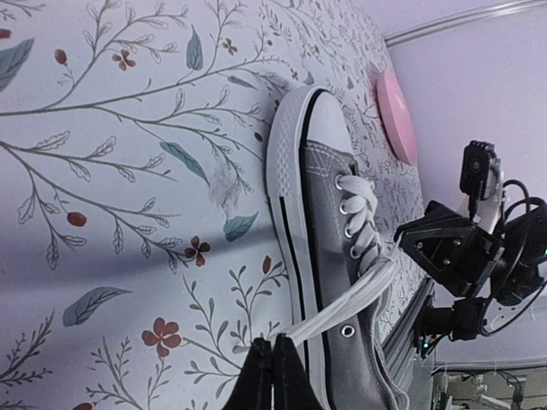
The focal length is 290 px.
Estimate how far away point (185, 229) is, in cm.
13.8
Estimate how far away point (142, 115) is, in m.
0.126
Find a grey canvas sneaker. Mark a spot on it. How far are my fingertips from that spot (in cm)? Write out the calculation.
Where the fingertips would meet: pixel (272, 348), depth ≈ 9.4 cm
Grey canvas sneaker: pixel (340, 268), depth ≈ 17.5 cm
Ahead = object depth - fingertip depth = 17.5 - 9.4 = 8.1 cm
Right of the fingertips ≈ 4.3 cm
Down from the fingertips ≈ -1.0 cm
Straight-line distance = √(ahead² + right² + down²) = √(8.1² + 4.3² + (-1.0)²) = 9.2 cm
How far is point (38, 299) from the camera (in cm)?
7.8
